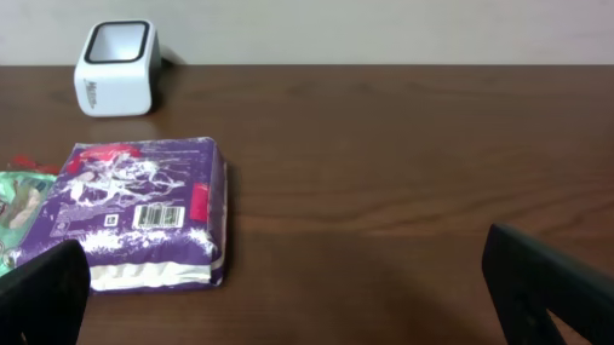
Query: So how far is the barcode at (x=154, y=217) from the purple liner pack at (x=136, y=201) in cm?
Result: 2.0
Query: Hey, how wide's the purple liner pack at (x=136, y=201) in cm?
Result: 12.5
